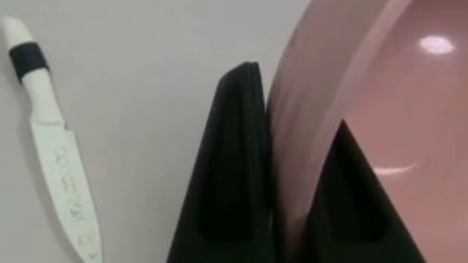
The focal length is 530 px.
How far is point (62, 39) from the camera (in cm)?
42.9
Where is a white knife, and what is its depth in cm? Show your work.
Location: (50, 133)
Edge pixels: (37, 150), (75, 140)
Span in the image = √((75 - 37)² + (150 - 140)²) = 39 px
Actual span ≈ 2.6 cm
Depth = focal length × actual span / span in the image = 530 × 2.6 / 39 = 35.3 cm
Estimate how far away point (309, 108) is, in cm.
8.2
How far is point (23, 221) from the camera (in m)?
0.333
